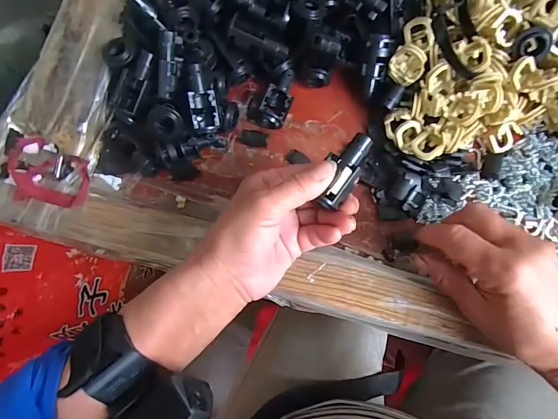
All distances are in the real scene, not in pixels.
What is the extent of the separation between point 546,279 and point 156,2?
0.336 m

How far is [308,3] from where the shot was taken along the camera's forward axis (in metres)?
0.290

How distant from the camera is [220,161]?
1.027 feet

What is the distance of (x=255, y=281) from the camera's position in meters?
0.223

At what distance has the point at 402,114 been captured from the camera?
293mm

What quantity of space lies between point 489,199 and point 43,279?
650 mm

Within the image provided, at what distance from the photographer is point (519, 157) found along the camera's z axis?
0.990 feet

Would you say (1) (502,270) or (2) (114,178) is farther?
(2) (114,178)

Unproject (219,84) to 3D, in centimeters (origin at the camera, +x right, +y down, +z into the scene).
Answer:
(-5.1, -10.7, 30.1)

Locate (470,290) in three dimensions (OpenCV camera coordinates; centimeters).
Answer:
(12.6, 5.3, 23.2)

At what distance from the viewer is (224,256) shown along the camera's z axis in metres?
0.207

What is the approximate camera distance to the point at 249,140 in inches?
12.31

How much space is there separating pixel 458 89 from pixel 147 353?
11.89 inches

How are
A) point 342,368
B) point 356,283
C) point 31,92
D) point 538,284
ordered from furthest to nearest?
point 342,368, point 31,92, point 356,283, point 538,284

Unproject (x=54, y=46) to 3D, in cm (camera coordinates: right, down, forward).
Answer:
(-19.5, -14.1, 30.7)

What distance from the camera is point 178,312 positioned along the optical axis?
21.0 cm

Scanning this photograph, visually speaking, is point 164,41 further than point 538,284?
Yes

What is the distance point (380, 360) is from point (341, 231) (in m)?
0.259

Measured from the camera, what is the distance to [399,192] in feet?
0.961

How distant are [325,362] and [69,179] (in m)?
0.303

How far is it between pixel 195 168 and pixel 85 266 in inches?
18.30

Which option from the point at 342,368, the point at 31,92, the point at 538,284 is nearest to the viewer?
the point at 538,284

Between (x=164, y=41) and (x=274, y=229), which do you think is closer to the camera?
(x=274, y=229)
